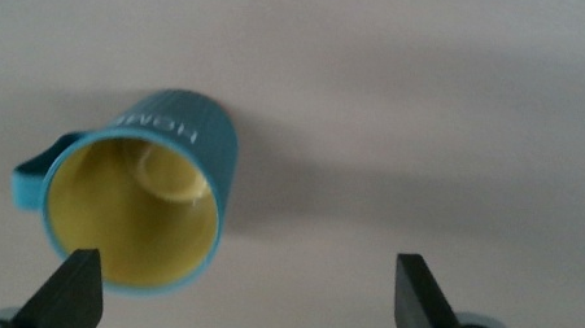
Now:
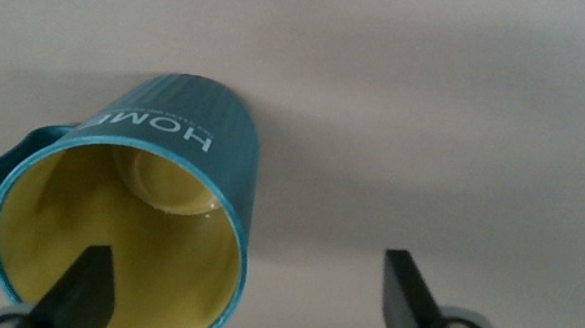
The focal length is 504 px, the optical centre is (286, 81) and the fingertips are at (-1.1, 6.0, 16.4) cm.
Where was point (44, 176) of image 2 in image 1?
[79, 163]
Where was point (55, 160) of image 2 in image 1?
[86, 150]
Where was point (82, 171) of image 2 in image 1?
[103, 163]
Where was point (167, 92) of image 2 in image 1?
[166, 102]
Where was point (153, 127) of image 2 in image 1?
[155, 127]
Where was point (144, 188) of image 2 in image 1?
[148, 178]
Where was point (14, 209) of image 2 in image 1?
[58, 187]
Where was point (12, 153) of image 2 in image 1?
[52, 149]
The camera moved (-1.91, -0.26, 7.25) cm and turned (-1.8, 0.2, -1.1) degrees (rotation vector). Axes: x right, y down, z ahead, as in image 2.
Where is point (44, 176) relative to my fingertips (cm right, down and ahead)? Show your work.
In image 1: (79, 163)
Lens distortion: small
Corrected for the turn = (79, 163) rotated by (1.8, -0.2, 1.1) degrees = (76, 143)
Parallax in y = 143 − 176 = -33 px
Pixels from centre = 143 − 81 = 62 px
Depth = (focal length × move down − pixels from centre × move ahead) / parallax = (504 × (-0.26) − 62 × 7.25) / (-33) = (-131.04 − 449.5) / (-33) = -580.54 / (-33) = 17.6 cm
Right of the camera = (x − centre x) × depth / focal length = (44 − 286) × 17.6 / 504 = -8.5 cm
Down from the camera = (y − centre y) × depth / focal length = (176 − 81) × 17.6 / 504 = 3.3 cm
From the fingertips = (right, down, depth) − fingertips = (-8.5, 3.3, 17.6) − (-1.1, 6.0, 16.4) = (-7.4, -2.7, 1.2) cm
Between the fingers? no
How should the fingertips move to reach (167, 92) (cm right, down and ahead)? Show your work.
In image 1: (166, 102)
Lens distortion: small
Corrected for the turn = (166, 102) rotated by (1.8, -0.2, 1.1) degrees = (164, 84)
Parallax in y = 84 − 92 = -8 px, too small to triangulate
Estimated depth ≈ 20.7 cm
Right of the camera = (x − centre x) × depth / focal length = (167 − 286) × 20.7 / 504 = -4.9 cm
Down from the camera = (y − centre y) × depth / focal length = (92 − 81) × 20.7 / 504 = 0.5 cm
From the fingertips = (right, down, depth) − fingertips = (-4.9, 0.5, 20.7) − (-1.1, 6.0, 16.4) = (-3.8, -5.5, 4.3) cm
Between the fingers? no
